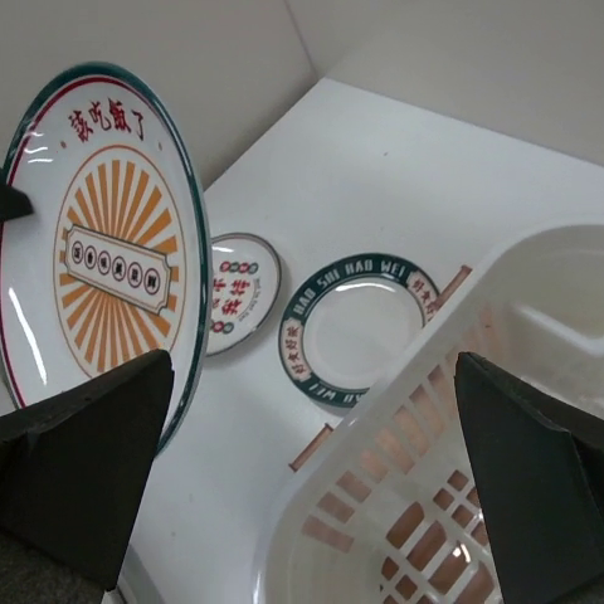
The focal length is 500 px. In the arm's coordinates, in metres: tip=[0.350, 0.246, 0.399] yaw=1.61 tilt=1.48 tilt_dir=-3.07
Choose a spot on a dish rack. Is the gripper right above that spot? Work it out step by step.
Dish rack: pixel (600, 313)
Where the gripper would land: (462, 542)
Error right in the picture ≈ 0.147 m
Error up in the picture ≈ 0.158 m
Picture right, in the arm's axes = (cos(yaw), sin(yaw)) = (cos(1.61), sin(1.61)) = (-0.039, 0.999)
Picture up, in the arm's axes = (-sin(yaw), cos(yaw)) = (-0.999, -0.039)
Move = error right * picture right + error up * picture up = 0.147 * (-0.039, 0.999) + 0.158 * (-0.999, -0.039) = (-0.164, 0.141) m
Goal = tip + move = (0.350, 0.246) + (-0.164, 0.141) = (0.186, 0.387) m
Distance to move = sqrt((-0.164)^2 + 0.141^2) = 0.216 m
Lined up (within 0.02 m)? 0.216 >= 0.02, so no
